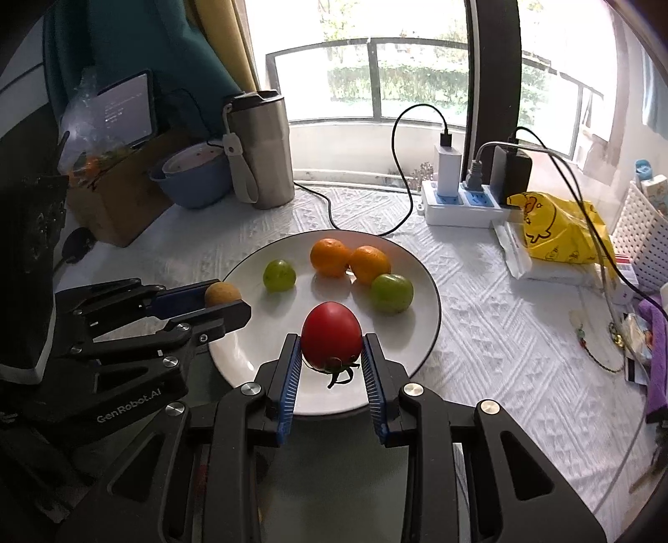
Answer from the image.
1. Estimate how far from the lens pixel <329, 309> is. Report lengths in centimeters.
Pixel <329, 309> sits about 11.9 cm away.
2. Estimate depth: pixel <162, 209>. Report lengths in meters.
Close to 0.396 m.
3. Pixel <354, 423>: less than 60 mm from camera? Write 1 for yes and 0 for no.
0
